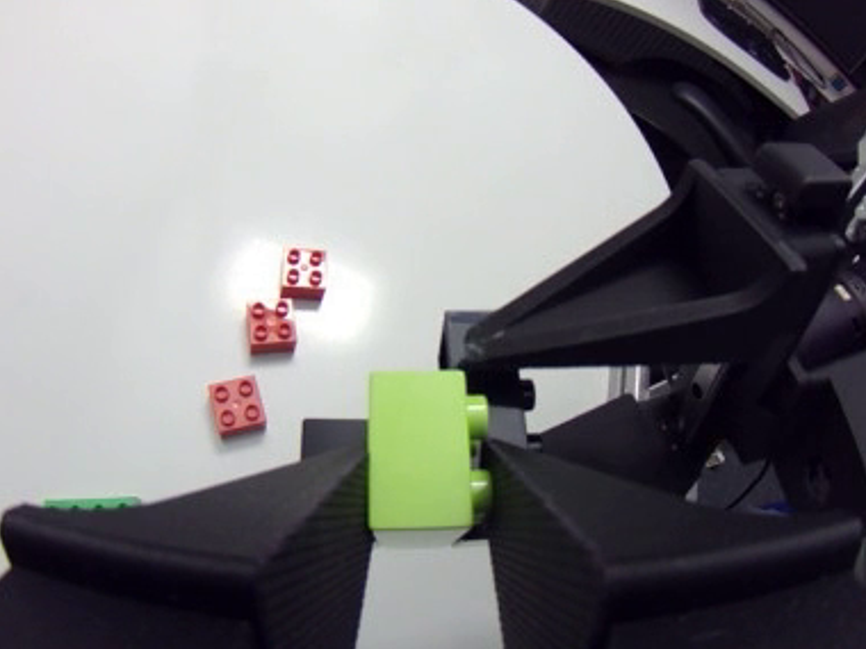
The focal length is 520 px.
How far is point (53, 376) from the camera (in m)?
0.281
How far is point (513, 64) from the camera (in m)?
0.583
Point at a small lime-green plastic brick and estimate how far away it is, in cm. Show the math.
Position in the image: (429, 420)
Opposite edges: (370, 451), (470, 448)
Apparent size = √((470 − 370)² + (451 − 448)²) = 100 px
Physical size ≈ 2.1 cm
Depth = focal length × physical size ÷ apparent size = 520 × 2.1 ÷ 100 = 10.9 cm
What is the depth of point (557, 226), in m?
0.481
